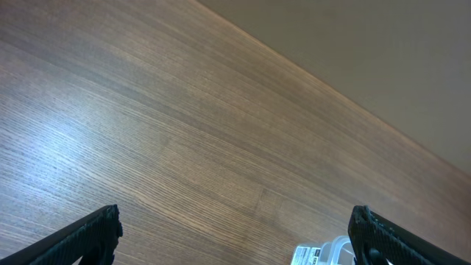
Prompt: You're looking through the wrist camera. How would you move to aim straight at the container at <333, 253>? Roughly is fine.
Response: 4 inches right and 7 inches down in the end effector's frame.

Prompt: how far forward must the claw go to be level with the container at <333, 253>
Roughly is fine.
Response: Close to 5 inches.

